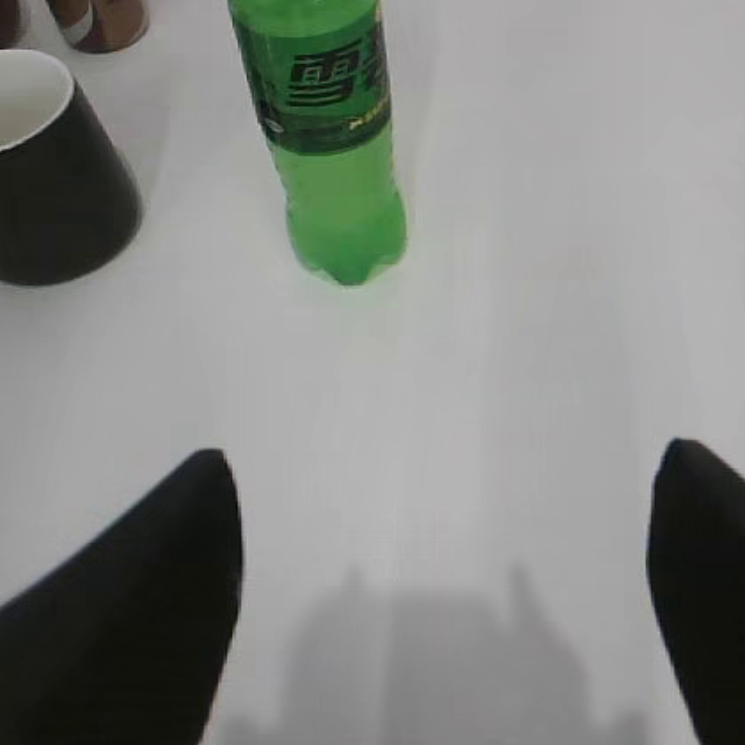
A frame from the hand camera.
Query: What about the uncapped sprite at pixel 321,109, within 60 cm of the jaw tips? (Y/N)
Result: Y
